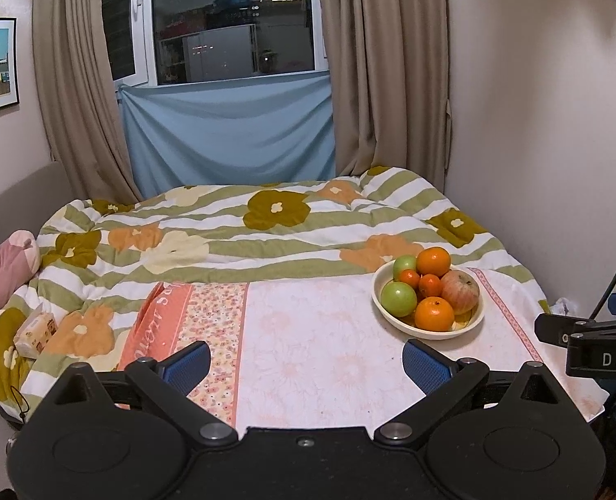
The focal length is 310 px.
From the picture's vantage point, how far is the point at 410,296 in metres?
0.428

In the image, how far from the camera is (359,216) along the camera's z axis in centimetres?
107.7

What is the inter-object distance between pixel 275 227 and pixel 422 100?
1.034 m

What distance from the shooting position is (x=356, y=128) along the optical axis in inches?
54.03

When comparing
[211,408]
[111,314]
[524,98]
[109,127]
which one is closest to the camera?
[211,408]

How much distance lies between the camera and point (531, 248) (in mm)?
986

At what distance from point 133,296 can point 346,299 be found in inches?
27.56

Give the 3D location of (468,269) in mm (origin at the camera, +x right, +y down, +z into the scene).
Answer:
(334, 35, 571)

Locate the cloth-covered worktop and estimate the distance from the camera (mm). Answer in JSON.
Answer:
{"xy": [312, 338], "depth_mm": 439}

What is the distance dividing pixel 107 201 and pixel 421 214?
5.020 feet

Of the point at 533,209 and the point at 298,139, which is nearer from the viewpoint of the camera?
the point at 533,209

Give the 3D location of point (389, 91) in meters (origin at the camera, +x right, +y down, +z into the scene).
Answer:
(0.378, -0.755, 1.264)

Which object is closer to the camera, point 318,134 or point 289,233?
point 289,233

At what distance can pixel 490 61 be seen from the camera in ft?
3.176

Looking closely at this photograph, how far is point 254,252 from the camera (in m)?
0.975

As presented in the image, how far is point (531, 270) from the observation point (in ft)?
3.262

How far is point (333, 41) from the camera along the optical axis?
1174 millimetres

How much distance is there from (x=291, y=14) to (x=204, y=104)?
68.8cm
